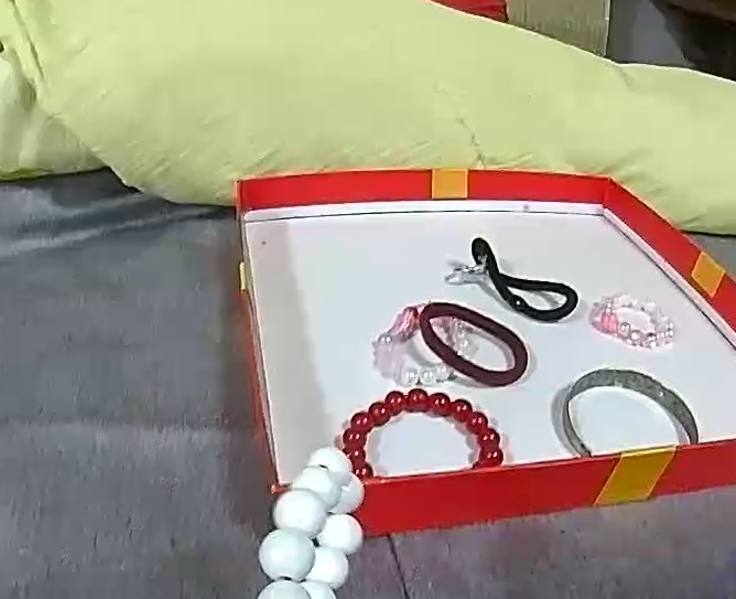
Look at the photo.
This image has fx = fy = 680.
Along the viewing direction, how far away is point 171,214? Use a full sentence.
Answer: Point 171,214 lies at roughly 45.8 centimeters from the camera.
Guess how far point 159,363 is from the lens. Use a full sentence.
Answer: The camera is separated from point 159,363 by 30.5 centimeters.
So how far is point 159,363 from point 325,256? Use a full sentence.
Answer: Point 159,363 and point 325,256 are 12.3 centimeters apart.
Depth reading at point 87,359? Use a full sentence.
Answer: From where the picture was taken, point 87,359 is about 30.9 centimeters away.
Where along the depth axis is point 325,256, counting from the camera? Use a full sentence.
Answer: The depth of point 325,256 is 38.8 centimeters.
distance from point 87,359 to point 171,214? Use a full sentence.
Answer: Taking depth into account, point 87,359 and point 171,214 are 17.3 centimeters apart.
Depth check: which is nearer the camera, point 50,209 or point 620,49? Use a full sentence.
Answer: Between point 50,209 and point 620,49, the one that comes first in depth is point 50,209.
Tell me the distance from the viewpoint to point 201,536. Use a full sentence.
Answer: Seen from the camera, point 201,536 lies at a depth of 21.7 centimeters.
